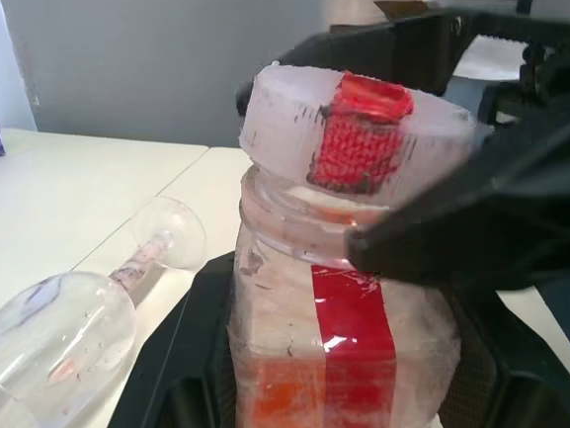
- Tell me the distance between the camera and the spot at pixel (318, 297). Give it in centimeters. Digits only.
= 6.4
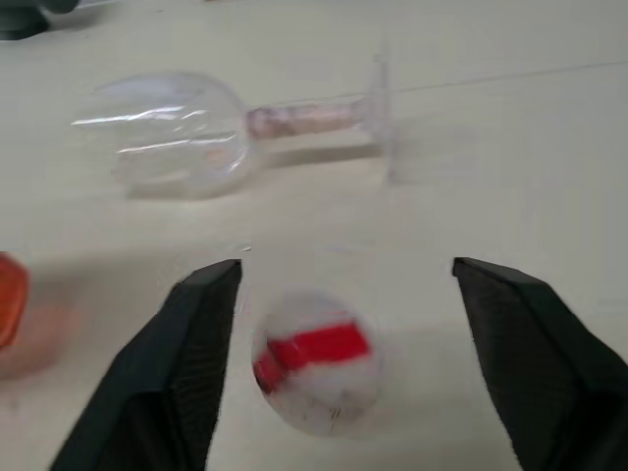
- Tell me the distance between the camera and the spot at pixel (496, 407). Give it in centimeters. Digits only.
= 8.0
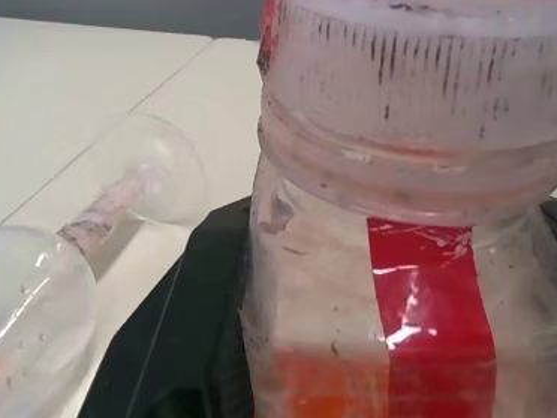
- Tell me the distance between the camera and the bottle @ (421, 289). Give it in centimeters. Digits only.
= 6.4
